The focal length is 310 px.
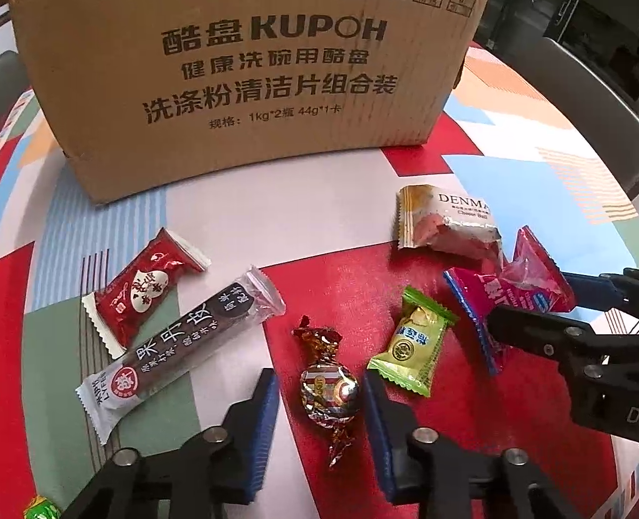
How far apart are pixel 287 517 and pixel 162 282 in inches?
4.49

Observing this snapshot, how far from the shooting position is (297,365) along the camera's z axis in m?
0.125

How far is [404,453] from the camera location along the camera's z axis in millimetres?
65

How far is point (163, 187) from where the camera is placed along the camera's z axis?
16.9 centimetres

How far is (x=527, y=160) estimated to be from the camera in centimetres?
23.6

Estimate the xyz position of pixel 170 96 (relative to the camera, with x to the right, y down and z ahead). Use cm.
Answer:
(-6.9, -7.9, 11.9)

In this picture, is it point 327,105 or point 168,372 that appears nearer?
point 168,372

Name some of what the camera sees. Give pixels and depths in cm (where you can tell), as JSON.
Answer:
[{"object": "green packet", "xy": [411, 345], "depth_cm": 12.1}, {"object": "cardboard box", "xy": [243, 59], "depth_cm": 11.7}, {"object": "small green candy", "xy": [41, 516]}, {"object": "red packet", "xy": [142, 289], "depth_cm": 11.7}, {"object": "foil-wrapped candy", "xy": [328, 389], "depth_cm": 10.6}, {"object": "long dark fruit bar", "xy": [183, 345], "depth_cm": 10.7}]

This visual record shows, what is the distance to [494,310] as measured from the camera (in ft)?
0.410

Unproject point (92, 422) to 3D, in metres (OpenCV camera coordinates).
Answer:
(-0.106, 0.071, 0.098)

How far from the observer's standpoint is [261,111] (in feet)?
0.481

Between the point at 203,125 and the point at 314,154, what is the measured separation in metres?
0.076

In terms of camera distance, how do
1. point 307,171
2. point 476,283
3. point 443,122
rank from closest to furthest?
point 476,283 → point 307,171 → point 443,122

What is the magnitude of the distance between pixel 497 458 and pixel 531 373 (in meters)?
0.100

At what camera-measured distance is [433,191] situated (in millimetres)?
157

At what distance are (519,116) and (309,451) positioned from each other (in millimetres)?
402

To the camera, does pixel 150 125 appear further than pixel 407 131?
No

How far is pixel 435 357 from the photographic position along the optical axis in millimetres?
122
